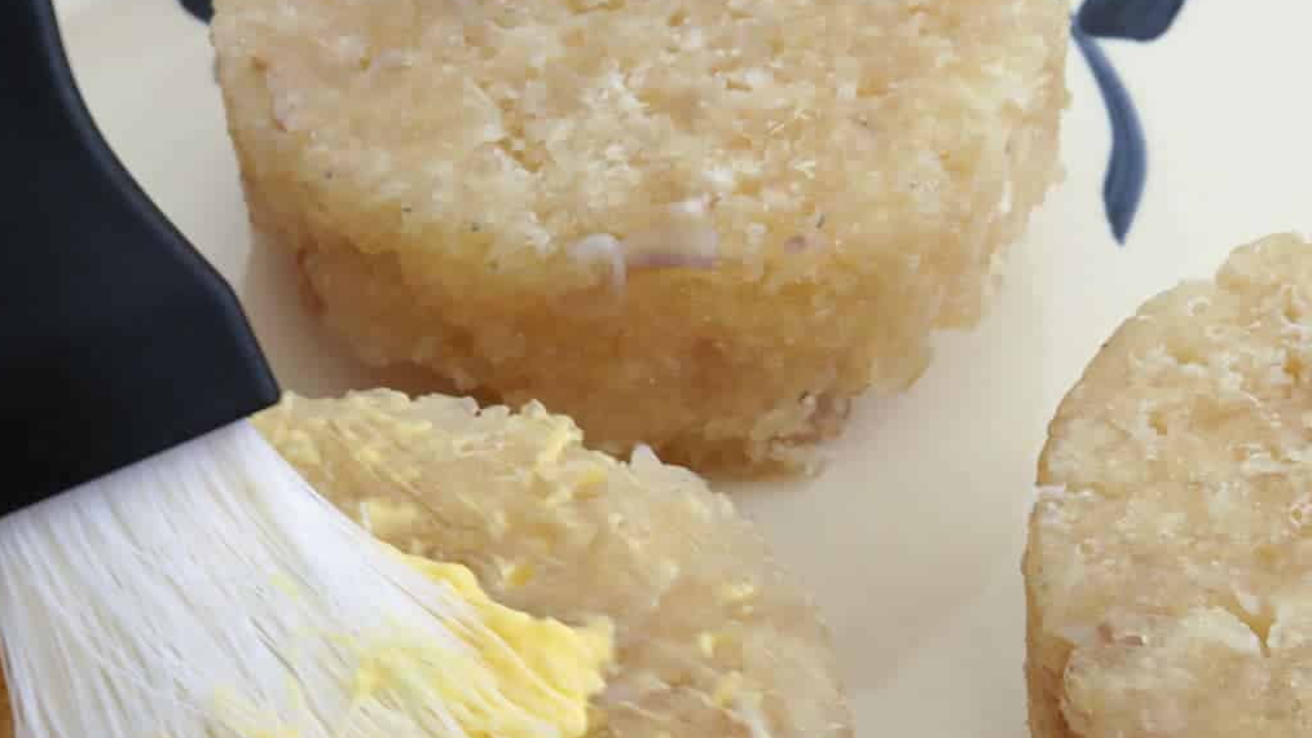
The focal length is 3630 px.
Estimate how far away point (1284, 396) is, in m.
0.37
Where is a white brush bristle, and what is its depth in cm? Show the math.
Pixel: (242, 685)
Opposite edges: (7, 673), (577, 710)
Span in pixels = sqrt((577 - 7)^2 + (710 - 673)^2) = 571 px
Physical span: about 5.3 cm
Depth = focal length * physical span / span in pixels = 3630 * 5.3 / 571 = 33.7 cm
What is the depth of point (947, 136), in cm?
40.3
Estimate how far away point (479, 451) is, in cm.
37.5
